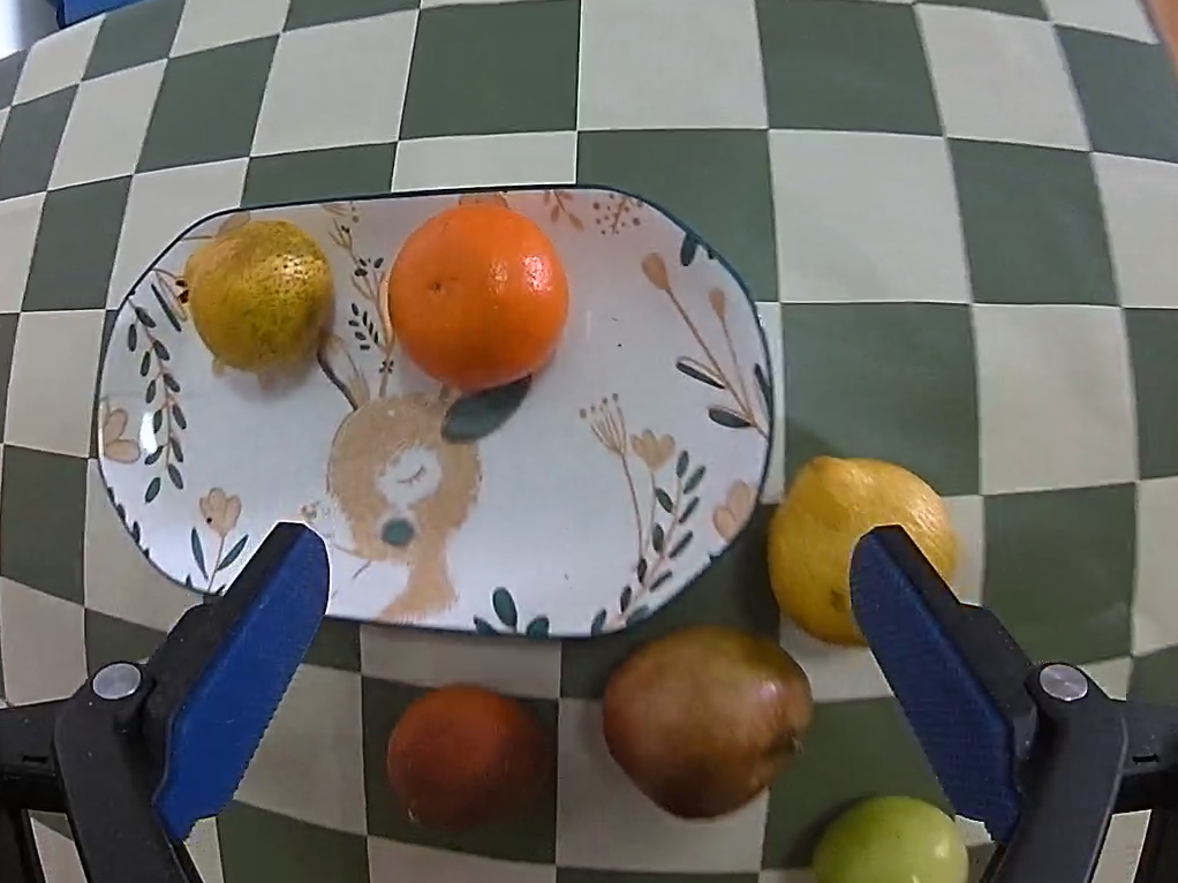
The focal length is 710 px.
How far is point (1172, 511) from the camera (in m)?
0.22
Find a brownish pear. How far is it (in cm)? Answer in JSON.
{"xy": [707, 719], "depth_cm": 18.1}
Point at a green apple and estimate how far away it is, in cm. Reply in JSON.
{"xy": [888, 863], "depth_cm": 17.0}
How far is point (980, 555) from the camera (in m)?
0.23
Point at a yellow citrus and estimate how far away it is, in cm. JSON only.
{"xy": [261, 295], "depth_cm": 22.6}
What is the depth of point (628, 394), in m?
0.25
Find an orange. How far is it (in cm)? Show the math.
Location: (478, 295)
Opposite edges: (427, 219), (529, 378)
Apparent size = √((529 − 427)² + (378 − 219)²) = 189 px
Physical size ≈ 6.2 cm
Distance from the camera = focal length × physical size ÷ apparent size = 710 × 6.2 ÷ 189 = 23.3 cm
